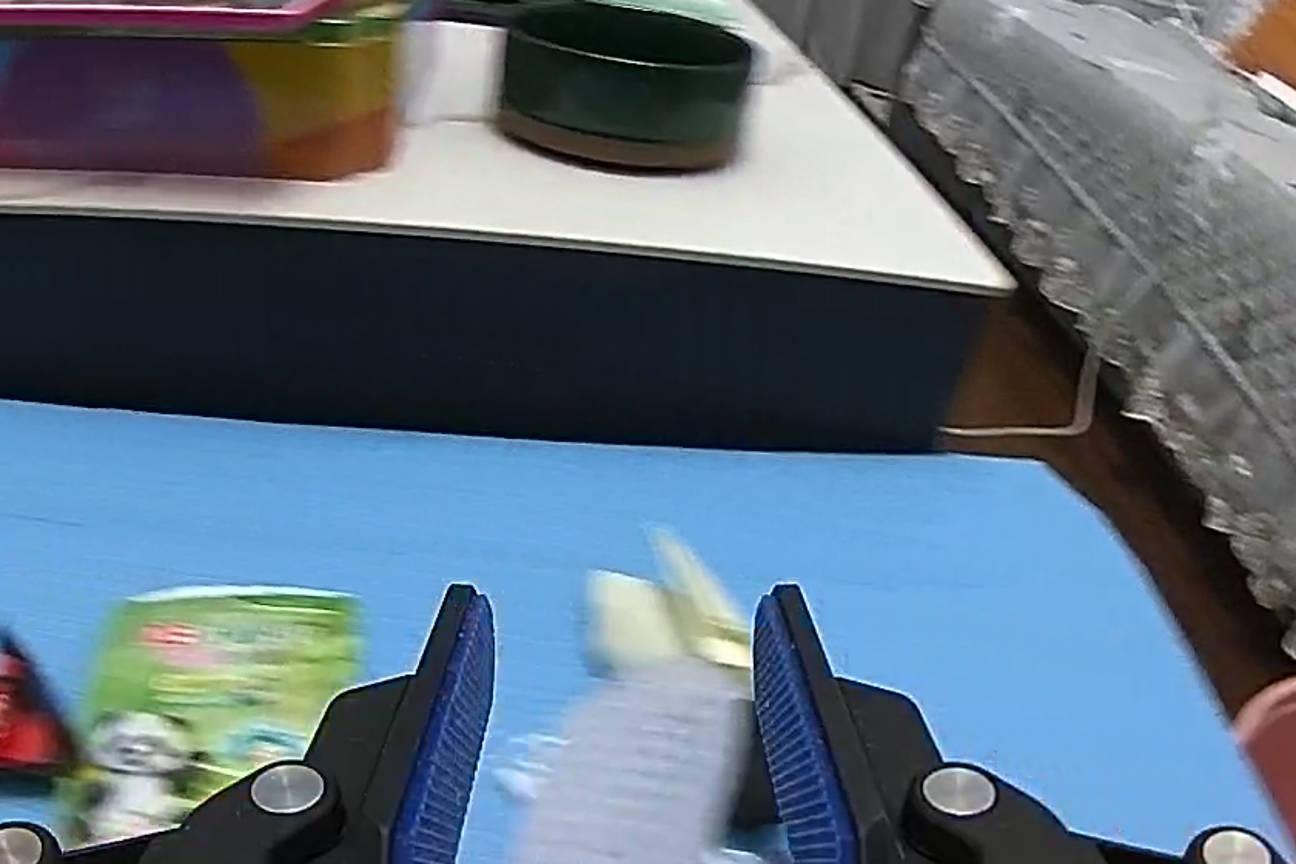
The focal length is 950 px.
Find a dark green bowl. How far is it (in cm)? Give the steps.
Pixel: (629, 88)
Opposite edges: (499, 67), (745, 108)
Apparent span = sqrt((745 - 499)^2 + (108 - 67)^2) = 249 px
True span ≈ 12.7 cm
Depth = focal length * true span / apparent span = 950 * 12.7 / 249 = 48.5 cm
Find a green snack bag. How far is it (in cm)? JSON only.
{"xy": [198, 696], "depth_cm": 28.0}
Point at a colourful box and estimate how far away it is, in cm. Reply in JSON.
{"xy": [167, 80], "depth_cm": 36.9}
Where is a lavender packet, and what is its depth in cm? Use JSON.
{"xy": [629, 804], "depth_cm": 23.5}
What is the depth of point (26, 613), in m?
0.298
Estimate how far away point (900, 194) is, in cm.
51.0
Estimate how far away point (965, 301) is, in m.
0.431
